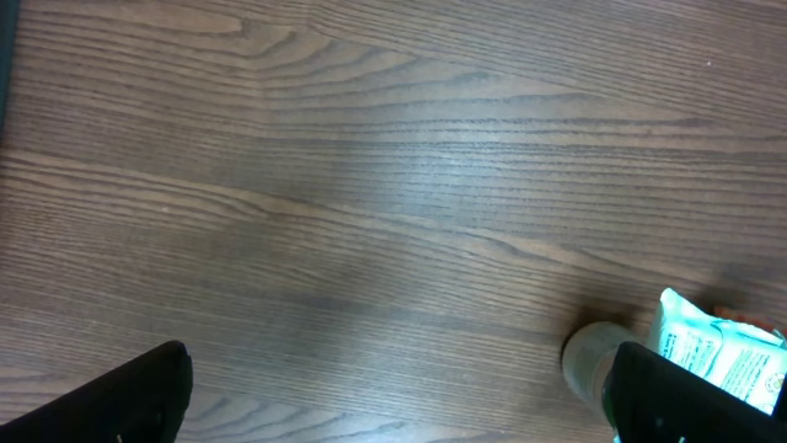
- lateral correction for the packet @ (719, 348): right
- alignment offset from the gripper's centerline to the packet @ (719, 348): right by 9.3 inches / down by 5.3 inches
